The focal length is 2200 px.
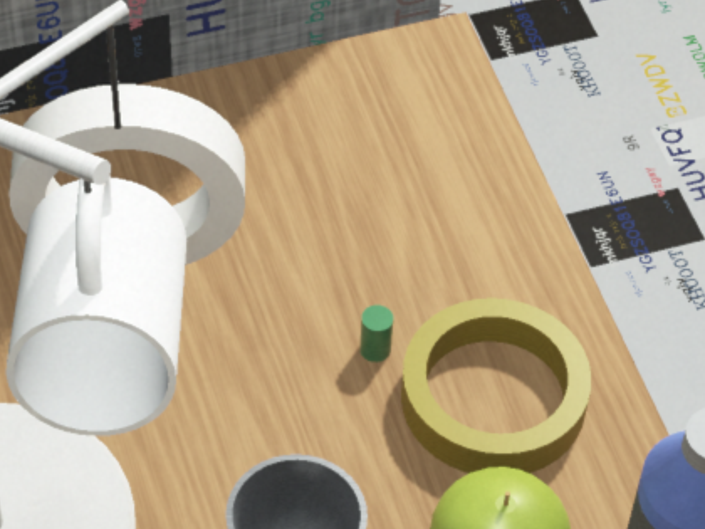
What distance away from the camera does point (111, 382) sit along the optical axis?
89.0 cm

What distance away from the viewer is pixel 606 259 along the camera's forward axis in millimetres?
2453

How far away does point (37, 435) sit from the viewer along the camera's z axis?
1.16 m

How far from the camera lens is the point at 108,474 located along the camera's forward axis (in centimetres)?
114.9

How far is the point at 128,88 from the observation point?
98.2 centimetres

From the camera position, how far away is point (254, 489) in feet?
3.46

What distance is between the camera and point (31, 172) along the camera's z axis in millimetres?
992

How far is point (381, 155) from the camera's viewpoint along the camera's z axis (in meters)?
1.30

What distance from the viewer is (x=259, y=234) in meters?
1.27

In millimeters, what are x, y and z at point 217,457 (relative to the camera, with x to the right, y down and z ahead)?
(-72, 103, 1174)
